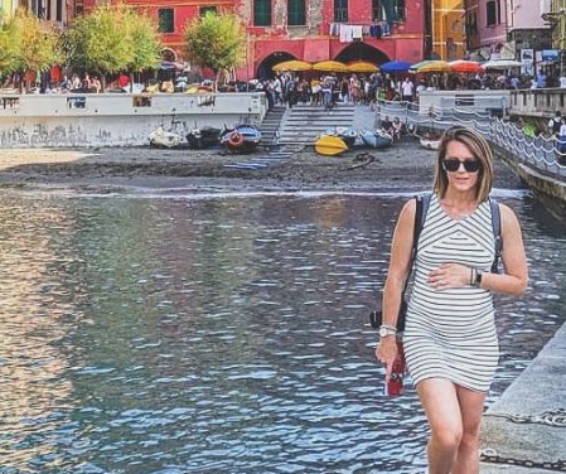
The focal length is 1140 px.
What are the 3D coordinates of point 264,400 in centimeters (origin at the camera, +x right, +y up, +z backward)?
(-19, -159, -1136)

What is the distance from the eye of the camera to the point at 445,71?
54.3 m

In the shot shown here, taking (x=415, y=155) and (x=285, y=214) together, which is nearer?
(x=285, y=214)

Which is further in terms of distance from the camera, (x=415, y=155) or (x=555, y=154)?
(x=415, y=155)

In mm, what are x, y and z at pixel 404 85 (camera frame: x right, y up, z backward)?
(5760, 7259, -54700)

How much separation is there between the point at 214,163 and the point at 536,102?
11540 mm

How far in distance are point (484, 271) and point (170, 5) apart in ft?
200

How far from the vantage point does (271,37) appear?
6303cm

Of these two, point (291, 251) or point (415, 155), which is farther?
point (415, 155)

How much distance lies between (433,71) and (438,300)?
50903mm

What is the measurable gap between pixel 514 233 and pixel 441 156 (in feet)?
1.60

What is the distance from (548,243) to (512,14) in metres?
44.6

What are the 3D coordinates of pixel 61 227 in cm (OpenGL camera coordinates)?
(-527, 21, -2686)

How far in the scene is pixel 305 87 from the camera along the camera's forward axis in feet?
196

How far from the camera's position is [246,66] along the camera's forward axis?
63195 mm

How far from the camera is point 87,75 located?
190 ft

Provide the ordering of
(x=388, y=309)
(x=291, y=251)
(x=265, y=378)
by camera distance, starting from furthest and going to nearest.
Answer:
1. (x=291, y=251)
2. (x=265, y=378)
3. (x=388, y=309)

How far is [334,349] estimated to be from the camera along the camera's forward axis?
44.9 ft

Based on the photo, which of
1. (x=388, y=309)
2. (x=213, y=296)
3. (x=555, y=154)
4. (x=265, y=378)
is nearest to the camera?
(x=388, y=309)

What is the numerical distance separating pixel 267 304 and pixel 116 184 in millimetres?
21686

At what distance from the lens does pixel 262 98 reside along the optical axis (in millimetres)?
49709

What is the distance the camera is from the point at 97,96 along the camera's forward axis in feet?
155

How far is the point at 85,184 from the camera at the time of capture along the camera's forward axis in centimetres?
3791
